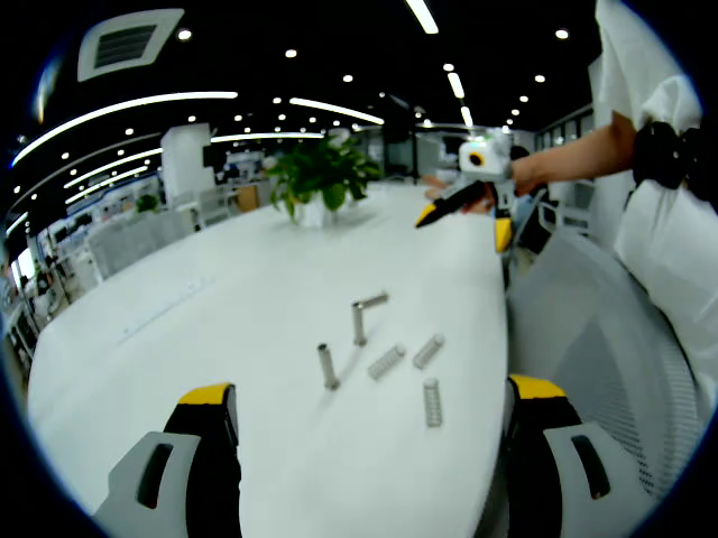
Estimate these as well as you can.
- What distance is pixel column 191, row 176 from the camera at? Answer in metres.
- about 3.908 m
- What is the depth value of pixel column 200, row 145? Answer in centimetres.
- about 386.0 cm
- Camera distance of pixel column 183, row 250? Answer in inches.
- about 26.8 in
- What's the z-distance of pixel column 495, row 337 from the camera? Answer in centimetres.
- about 27.9 cm
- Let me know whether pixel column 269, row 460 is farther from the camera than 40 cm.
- nope
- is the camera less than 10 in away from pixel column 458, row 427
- yep
